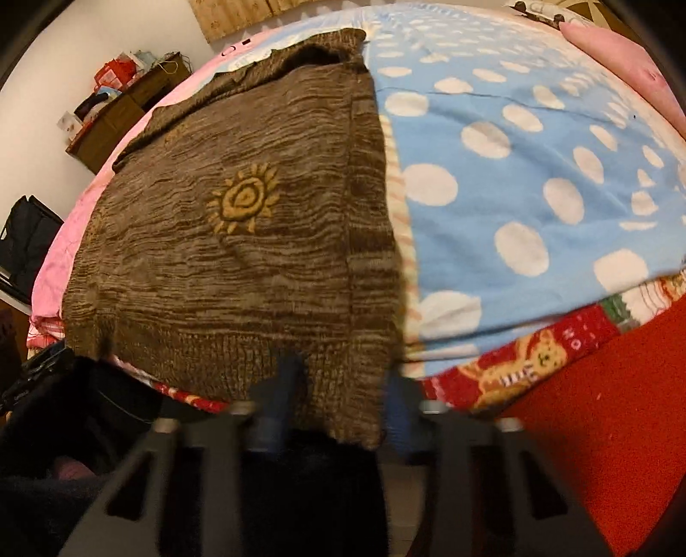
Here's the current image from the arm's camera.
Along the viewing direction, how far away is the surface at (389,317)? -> Around 97 millimeters.
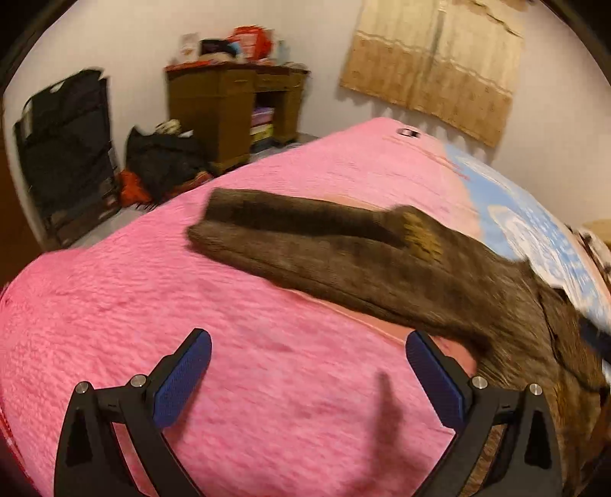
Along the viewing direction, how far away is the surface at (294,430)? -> Around 99 millimeters.
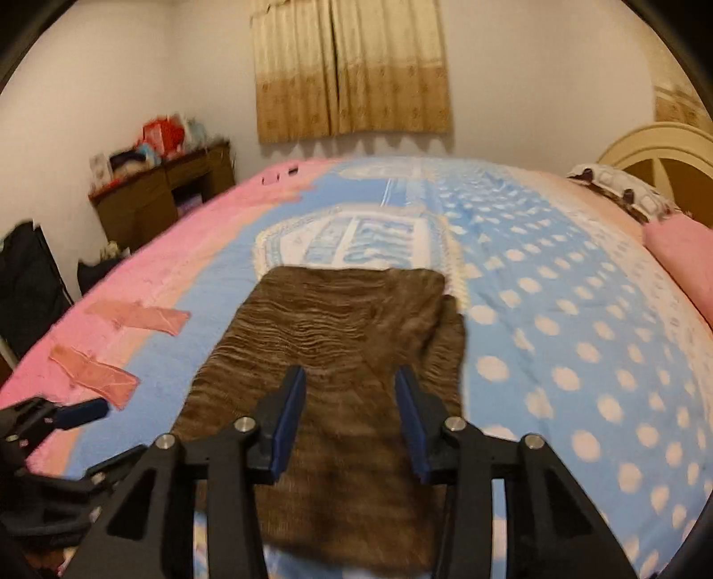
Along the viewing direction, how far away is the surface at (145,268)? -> Around 434 millimeters.
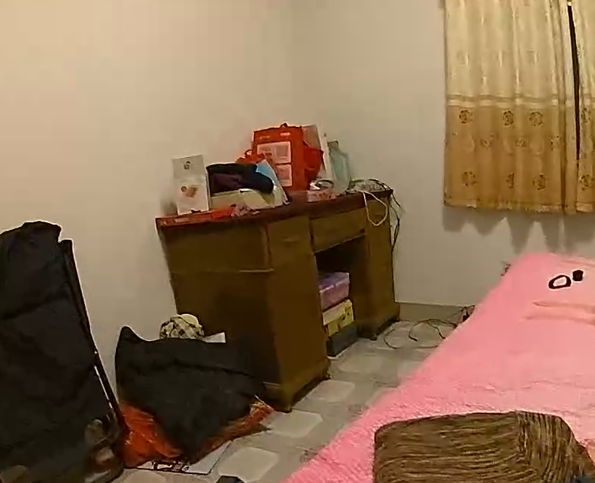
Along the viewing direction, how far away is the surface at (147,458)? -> Around 1478 millimeters.
